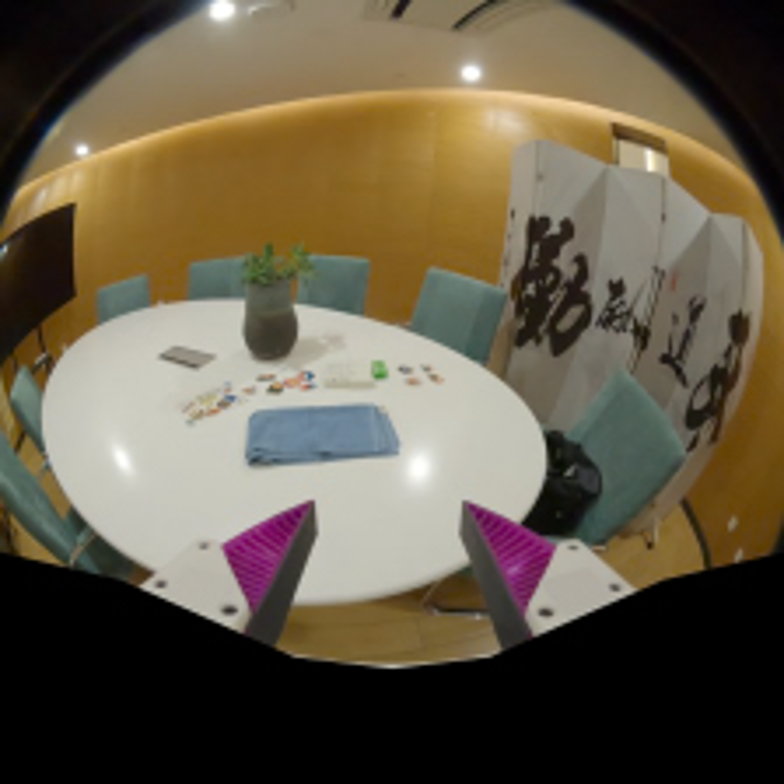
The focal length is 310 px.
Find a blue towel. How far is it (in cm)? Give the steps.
Location: (313, 435)
Opposite edges: (248, 438), (392, 428)
Span in the image = √((392 − 248)² + (438 − 428)²) = 144 px
True span ≈ 35.3 cm
Depth = focal length × true span / span in the image = 310 × 35.3 / 144 = 76.0 cm
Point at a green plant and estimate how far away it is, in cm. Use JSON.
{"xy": [264, 267], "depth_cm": 84.5}
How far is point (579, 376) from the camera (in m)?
1.580
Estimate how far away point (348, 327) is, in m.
1.345
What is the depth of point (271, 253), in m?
0.891
